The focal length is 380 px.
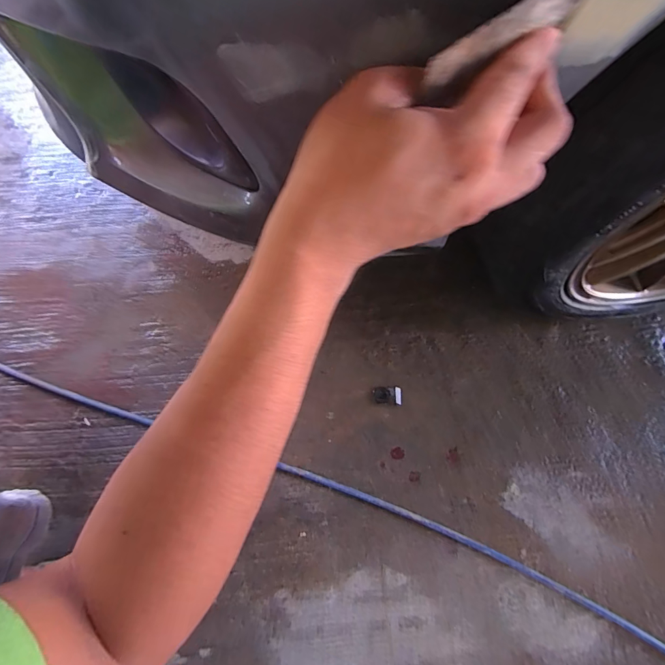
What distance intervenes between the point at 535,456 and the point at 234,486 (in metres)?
0.522

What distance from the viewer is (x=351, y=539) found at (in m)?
0.521

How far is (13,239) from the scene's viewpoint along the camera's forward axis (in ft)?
2.282

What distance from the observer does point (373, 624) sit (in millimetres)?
488

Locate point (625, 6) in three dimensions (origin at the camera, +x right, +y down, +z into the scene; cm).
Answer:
(13.8, -15.4, 18.2)

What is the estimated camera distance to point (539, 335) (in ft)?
2.047

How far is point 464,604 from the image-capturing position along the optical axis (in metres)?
0.498

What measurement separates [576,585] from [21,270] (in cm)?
98.4

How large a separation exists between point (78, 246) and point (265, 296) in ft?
2.225

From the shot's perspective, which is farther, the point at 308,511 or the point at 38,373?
the point at 38,373

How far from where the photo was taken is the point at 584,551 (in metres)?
0.524

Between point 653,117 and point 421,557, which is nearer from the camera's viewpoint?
point 653,117

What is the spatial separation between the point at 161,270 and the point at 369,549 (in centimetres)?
54.8

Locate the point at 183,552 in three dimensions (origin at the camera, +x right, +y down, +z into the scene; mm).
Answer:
(-69, 102, 179)

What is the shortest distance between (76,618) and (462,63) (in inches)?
11.84

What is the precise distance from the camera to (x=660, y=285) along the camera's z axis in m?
0.573

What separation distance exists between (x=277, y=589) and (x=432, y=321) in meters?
0.442

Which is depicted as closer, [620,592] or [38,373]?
[620,592]

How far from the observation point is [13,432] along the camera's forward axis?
1.872 feet

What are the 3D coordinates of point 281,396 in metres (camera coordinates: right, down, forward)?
(-0.025, 0.032, 0.188)

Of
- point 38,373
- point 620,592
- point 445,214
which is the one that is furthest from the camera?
point 38,373

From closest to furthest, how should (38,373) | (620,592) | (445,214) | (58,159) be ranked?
(445,214) → (620,592) → (38,373) → (58,159)

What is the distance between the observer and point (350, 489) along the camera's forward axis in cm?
53.6
